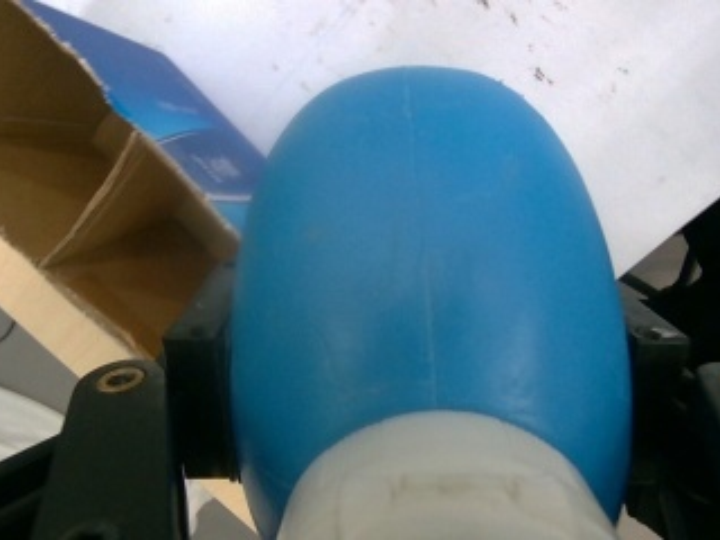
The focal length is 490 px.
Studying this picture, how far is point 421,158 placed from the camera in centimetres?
7.4

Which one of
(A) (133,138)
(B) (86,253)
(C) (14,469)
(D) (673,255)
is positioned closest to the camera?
(C) (14,469)

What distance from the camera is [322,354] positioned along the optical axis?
67 millimetres

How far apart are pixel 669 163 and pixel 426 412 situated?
15.35 inches

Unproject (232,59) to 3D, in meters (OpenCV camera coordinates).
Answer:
(-0.099, -0.164, 0.376)

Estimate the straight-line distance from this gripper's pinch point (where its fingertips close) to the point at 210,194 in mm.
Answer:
167

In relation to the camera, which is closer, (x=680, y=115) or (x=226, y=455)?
(x=226, y=455)

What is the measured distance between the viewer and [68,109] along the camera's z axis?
34.0cm

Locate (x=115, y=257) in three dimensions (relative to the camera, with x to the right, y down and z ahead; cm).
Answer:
(-15.7, -0.8, 30.9)

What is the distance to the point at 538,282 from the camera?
6.8 centimetres

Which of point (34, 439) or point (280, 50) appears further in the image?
point (34, 439)

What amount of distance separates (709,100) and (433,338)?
0.399 metres

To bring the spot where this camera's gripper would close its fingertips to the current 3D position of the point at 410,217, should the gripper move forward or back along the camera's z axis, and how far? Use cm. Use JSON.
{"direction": "back", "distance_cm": 4.3}

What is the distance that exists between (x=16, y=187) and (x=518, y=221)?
0.315 meters

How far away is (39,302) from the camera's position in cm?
46.2

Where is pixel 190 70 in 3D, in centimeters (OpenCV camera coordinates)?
(-13.4, -15.8, 38.1)

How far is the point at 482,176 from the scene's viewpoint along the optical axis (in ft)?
0.240

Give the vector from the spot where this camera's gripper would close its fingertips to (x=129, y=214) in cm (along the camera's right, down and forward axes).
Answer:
(-15.3, -4.1, 18.9)

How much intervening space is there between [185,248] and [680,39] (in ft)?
1.298

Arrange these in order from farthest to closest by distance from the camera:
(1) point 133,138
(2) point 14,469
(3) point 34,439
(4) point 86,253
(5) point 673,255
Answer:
(3) point 34,439, (5) point 673,255, (4) point 86,253, (1) point 133,138, (2) point 14,469

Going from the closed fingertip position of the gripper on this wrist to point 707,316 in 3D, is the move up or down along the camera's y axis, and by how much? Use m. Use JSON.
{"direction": "down", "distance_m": 0.043}

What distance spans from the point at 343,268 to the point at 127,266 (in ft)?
0.937

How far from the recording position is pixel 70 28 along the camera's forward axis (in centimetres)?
25.4

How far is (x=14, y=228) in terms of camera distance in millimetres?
261

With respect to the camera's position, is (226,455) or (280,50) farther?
(280,50)

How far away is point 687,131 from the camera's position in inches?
14.16
